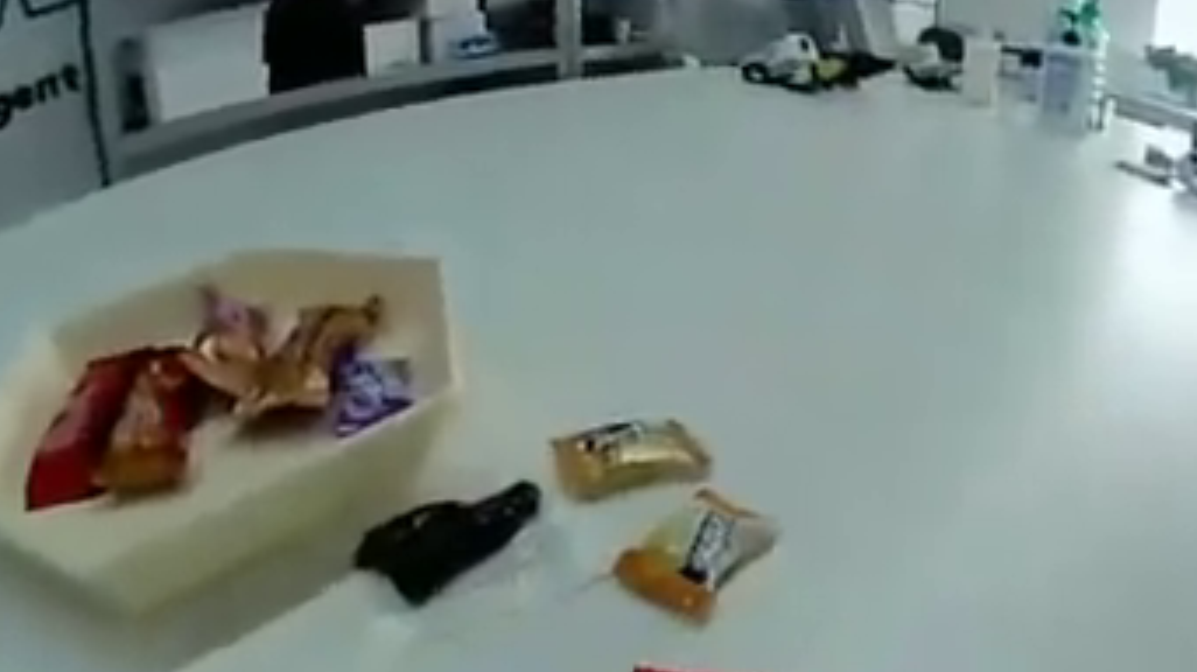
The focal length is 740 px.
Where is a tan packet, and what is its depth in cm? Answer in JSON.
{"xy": [631, 449], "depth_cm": 21.4}
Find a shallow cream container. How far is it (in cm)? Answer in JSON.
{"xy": [208, 432], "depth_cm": 21.9}
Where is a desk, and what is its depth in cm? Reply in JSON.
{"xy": [1048, 390], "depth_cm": 27.3}
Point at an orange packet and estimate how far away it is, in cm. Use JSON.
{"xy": [698, 551], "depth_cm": 18.1}
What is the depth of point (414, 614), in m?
0.170
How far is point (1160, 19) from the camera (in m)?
3.764
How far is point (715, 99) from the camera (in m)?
0.904
